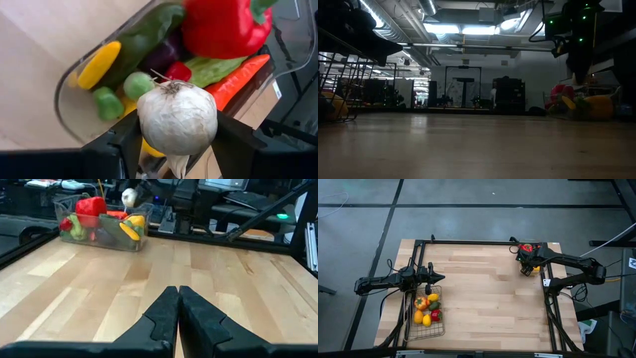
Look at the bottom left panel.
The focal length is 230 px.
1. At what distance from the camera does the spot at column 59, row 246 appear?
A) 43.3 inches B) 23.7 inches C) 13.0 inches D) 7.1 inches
B
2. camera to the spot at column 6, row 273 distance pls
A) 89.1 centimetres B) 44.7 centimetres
B
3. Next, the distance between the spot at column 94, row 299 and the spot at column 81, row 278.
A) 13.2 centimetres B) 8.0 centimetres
B
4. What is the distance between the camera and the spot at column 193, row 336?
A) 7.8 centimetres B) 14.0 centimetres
A
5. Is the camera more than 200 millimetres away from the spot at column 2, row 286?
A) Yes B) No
A
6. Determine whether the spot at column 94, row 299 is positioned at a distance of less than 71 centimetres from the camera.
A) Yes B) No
A
